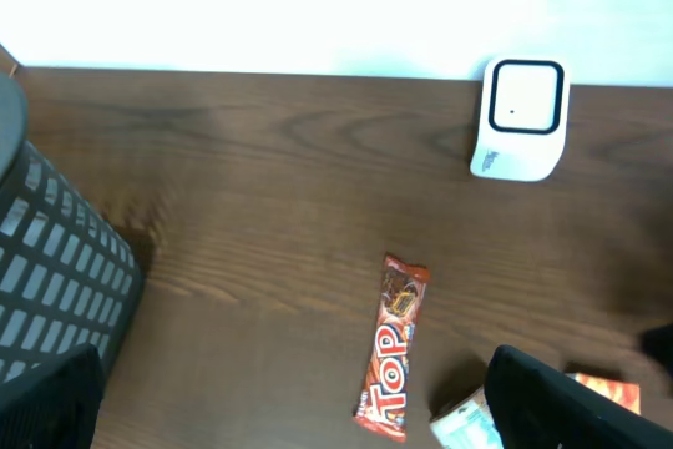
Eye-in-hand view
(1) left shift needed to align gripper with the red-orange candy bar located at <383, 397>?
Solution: No.
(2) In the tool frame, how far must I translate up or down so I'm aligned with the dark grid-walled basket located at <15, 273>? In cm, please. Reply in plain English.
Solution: The up/down offset of the dark grid-walled basket located at <15, 273> from the tool axis, in the gripper's frame, is 8.9 cm down.
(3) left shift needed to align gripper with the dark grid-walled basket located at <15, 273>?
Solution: Yes.
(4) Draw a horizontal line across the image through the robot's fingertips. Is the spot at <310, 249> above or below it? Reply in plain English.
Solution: The spot at <310, 249> appears above the robot's fingertips in the image.
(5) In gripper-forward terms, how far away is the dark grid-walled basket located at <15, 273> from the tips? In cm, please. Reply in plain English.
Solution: Along where the gripper points, the separation between its tips and the dark grid-walled basket located at <15, 273> is 17.7 cm.
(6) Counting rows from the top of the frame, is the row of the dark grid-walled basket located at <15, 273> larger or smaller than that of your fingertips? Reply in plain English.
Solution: The row number is smaller for the dark grid-walled basket located at <15, 273>.
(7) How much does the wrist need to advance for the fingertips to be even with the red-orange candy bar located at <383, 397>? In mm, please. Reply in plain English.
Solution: Looking down the gripper's axis, the fingertips are behind the red-orange candy bar located at <383, 397> by 213 mm.
